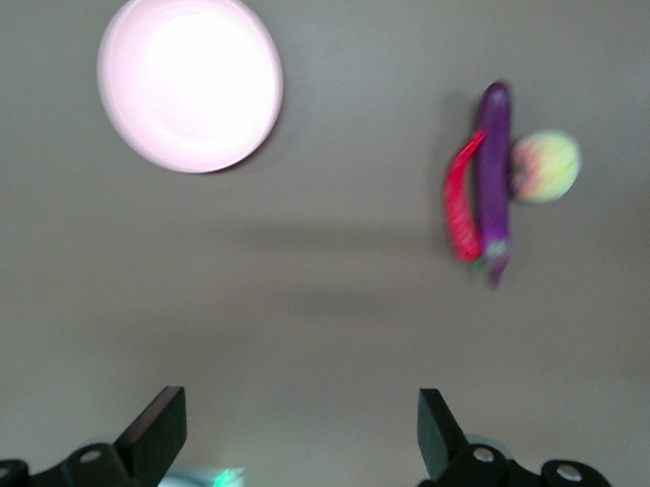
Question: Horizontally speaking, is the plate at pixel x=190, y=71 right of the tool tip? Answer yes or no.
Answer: No

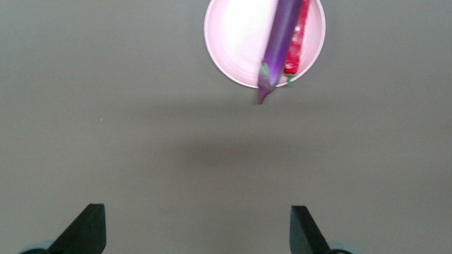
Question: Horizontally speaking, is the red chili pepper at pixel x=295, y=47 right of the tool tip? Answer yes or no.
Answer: Yes

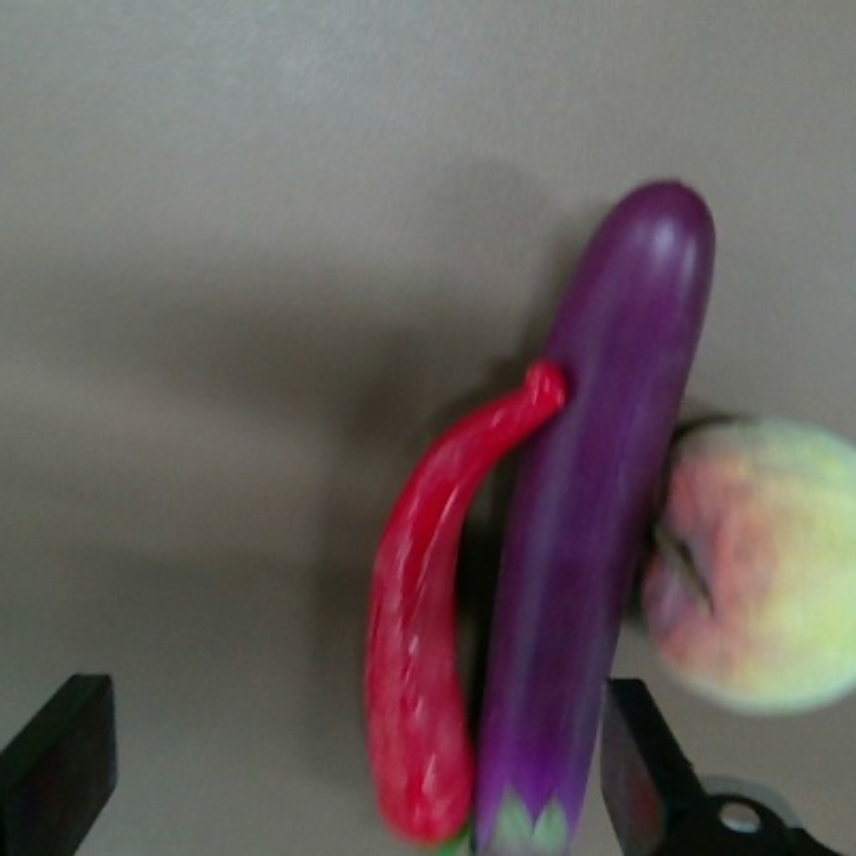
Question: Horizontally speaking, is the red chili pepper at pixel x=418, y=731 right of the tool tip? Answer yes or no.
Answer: Yes

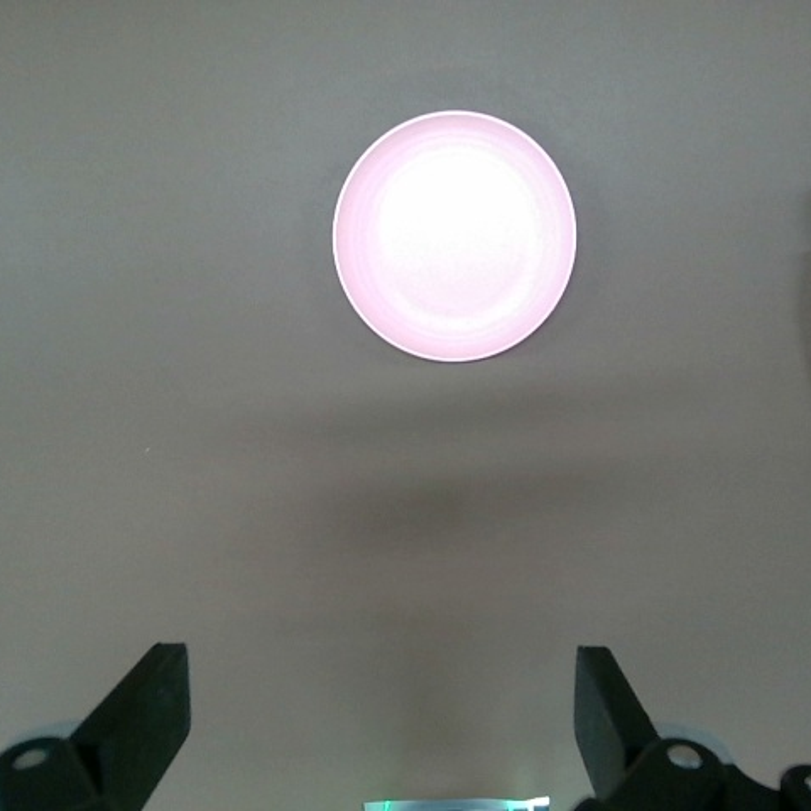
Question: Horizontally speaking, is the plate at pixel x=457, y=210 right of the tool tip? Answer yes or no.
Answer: Yes

